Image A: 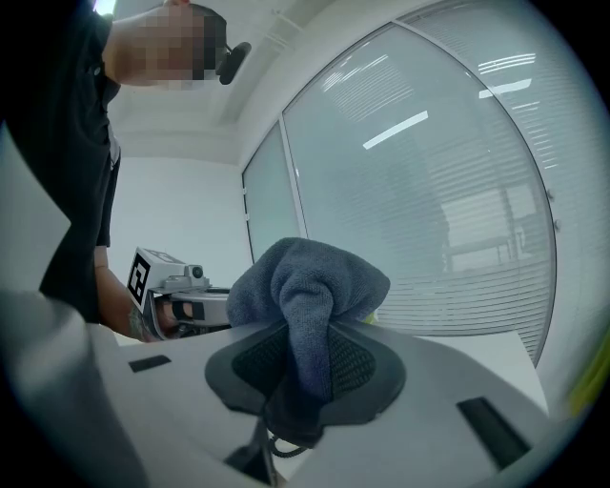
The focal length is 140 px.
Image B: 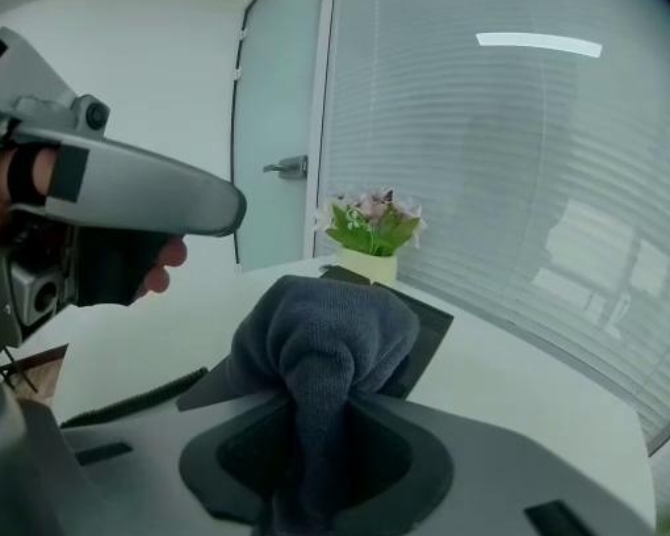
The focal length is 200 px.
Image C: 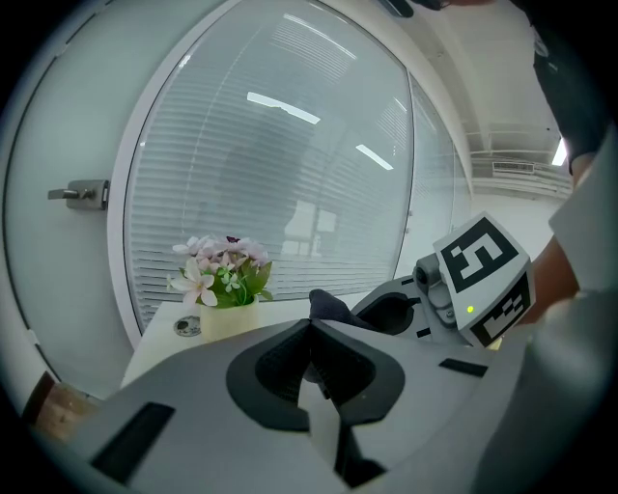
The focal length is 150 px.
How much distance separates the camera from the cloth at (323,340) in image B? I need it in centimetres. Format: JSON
{"value_cm": 9.0}
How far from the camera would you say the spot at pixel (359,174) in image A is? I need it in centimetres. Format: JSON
{"value_cm": 58.5}
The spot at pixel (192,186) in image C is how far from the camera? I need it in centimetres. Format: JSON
{"value_cm": 27.7}
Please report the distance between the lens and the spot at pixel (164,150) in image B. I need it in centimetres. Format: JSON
{"value_cm": 86.5}
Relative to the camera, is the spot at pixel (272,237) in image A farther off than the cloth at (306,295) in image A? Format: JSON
{"value": true}
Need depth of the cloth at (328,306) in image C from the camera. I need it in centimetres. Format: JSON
{"value_cm": 13.4}
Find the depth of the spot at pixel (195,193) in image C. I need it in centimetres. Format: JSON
{"value_cm": 28.5}
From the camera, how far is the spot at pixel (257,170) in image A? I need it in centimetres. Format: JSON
{"value_cm": 129.9}
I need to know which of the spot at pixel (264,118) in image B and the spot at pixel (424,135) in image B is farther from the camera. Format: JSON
{"value": "spot at pixel (264,118) in image B"}
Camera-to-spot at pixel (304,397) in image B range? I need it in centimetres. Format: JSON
{"value_cm": 8.1}
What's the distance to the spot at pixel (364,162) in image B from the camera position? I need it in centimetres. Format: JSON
{"value_cm": 48.3}
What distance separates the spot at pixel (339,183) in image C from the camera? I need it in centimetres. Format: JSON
{"value_cm": 46.2}
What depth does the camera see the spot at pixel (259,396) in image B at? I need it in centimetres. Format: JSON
{"value_cm": 8.3}
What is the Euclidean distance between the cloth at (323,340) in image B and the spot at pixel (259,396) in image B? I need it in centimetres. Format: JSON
{"value_cm": 4.4}
